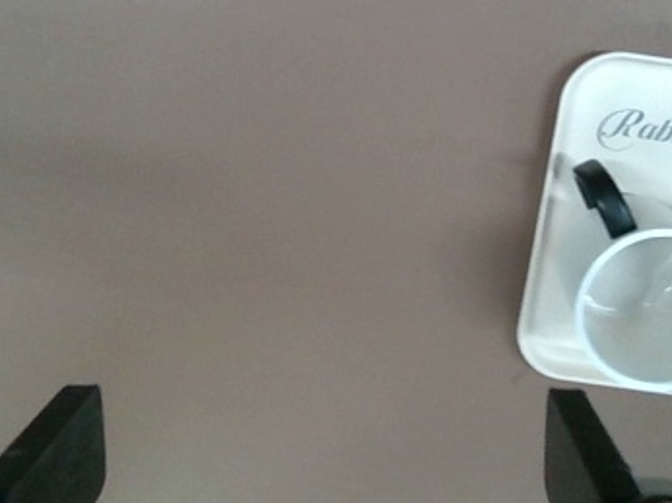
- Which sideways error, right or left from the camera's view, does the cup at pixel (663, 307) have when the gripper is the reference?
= right
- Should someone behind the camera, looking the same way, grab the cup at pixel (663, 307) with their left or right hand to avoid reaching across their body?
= right
